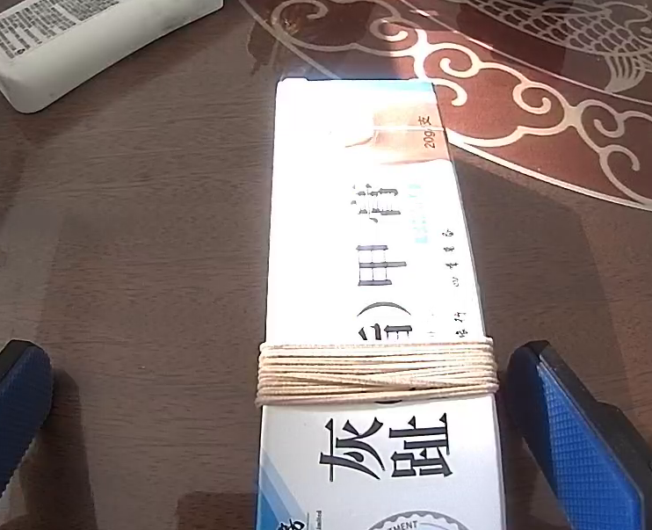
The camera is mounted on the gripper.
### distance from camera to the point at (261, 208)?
14.0 centimeters.

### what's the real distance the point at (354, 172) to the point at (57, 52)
10.3 centimeters.

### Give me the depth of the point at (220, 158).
14.7 centimeters.

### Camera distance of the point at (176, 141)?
14.9 centimeters.

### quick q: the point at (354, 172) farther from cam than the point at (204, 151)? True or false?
False.

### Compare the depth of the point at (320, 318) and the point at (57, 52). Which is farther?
The point at (57, 52).

